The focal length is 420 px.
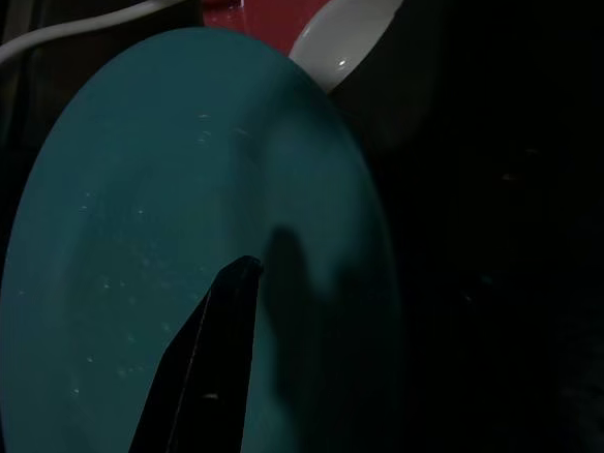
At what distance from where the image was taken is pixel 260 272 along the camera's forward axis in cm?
11.5

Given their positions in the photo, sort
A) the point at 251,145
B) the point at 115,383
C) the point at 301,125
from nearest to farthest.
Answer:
the point at 301,125
the point at 251,145
the point at 115,383

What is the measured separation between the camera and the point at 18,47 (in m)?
0.342

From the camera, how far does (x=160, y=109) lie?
15.7cm

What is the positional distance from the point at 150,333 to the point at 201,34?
0.111m

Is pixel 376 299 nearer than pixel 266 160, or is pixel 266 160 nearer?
pixel 376 299

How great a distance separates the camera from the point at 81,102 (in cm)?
17.8

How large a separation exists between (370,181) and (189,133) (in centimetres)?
8.8

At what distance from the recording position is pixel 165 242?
165mm

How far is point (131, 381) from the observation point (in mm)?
168

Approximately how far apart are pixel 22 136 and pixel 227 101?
0.302 metres

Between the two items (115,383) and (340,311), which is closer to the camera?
(340,311)

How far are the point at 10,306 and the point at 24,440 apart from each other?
2.40 inches

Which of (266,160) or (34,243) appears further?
(34,243)

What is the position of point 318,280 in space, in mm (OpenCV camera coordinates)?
(4, 14, 108)

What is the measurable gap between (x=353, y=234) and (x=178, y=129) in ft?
0.301

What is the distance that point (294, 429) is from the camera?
11.4 centimetres

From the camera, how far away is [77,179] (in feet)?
0.626

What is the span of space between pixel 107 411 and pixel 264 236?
10.9cm

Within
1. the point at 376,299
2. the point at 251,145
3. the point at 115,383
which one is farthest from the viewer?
the point at 115,383

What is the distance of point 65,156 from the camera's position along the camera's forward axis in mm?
190

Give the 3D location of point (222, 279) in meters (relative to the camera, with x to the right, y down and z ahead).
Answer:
(-0.018, 0.012, 0.097)

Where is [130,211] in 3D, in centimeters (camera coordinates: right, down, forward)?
(-7.3, -0.6, 17.8)
